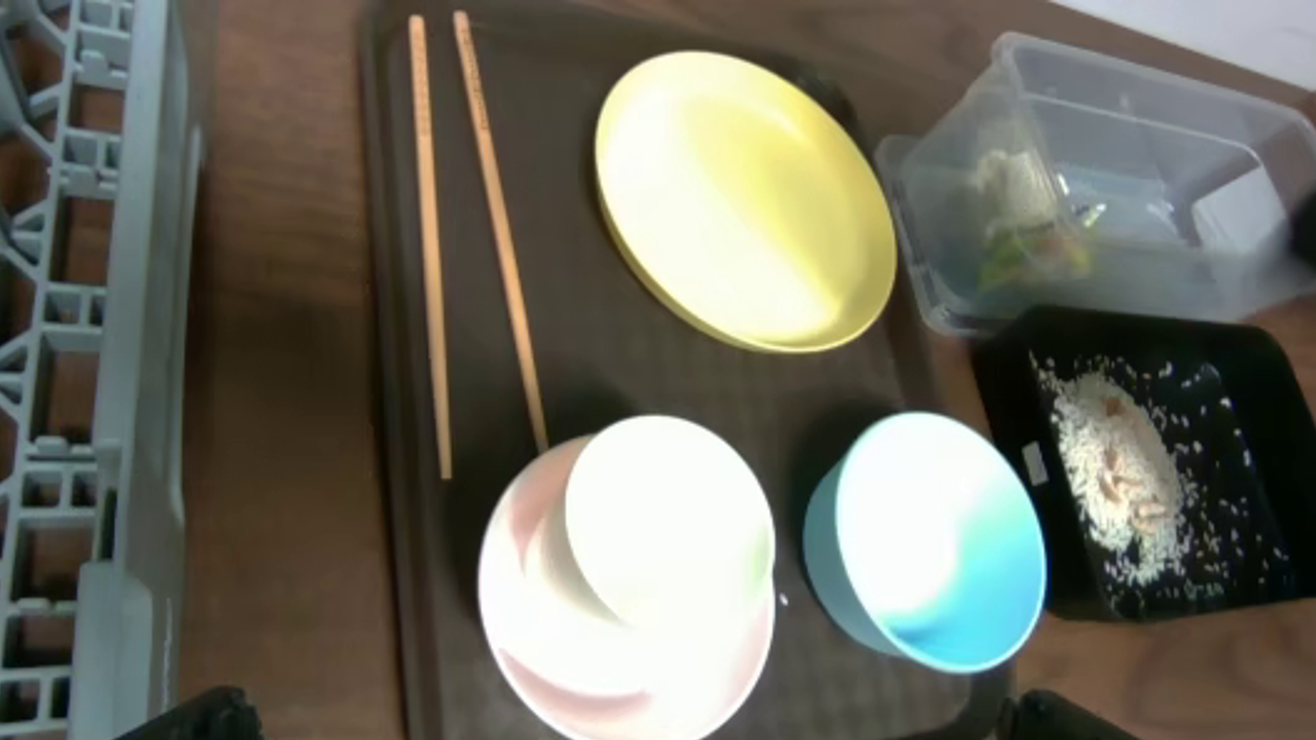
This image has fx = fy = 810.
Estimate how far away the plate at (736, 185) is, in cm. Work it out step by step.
Physical size ≈ 18.5 cm
Opposite edges: (618, 81), (865, 328)
Size in pixels = √((865 − 618)² + (328 − 81)²) = 349 px
Depth = focal length × physical size / size in pixels = 810 × 18.5 / 349 = 42.9 cm
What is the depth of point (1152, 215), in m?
0.616
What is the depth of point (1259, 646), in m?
0.521
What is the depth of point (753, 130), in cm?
46.7
